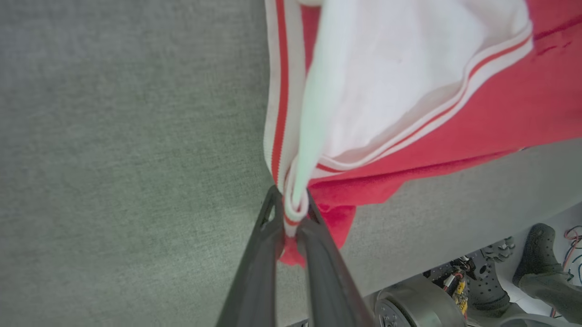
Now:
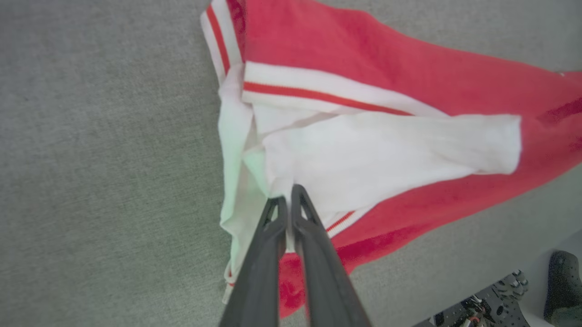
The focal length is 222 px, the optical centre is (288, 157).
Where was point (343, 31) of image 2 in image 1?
out of view
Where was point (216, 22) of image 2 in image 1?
out of view
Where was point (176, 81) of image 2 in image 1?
out of view
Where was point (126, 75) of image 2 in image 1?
out of view
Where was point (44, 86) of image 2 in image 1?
out of view
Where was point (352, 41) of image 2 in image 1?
out of view
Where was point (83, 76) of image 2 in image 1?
out of view
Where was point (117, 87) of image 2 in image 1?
out of view
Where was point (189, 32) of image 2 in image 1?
out of view
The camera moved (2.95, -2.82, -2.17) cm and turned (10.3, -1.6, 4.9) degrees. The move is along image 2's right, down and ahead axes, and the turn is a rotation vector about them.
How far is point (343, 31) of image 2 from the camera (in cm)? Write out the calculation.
In image 1: out of view, so can't triangulate
Estimated depth ≈ 13.0 cm
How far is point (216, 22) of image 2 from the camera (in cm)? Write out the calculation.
In image 1: out of view, so can't triangulate
Estimated depth ≈ 11.6 cm
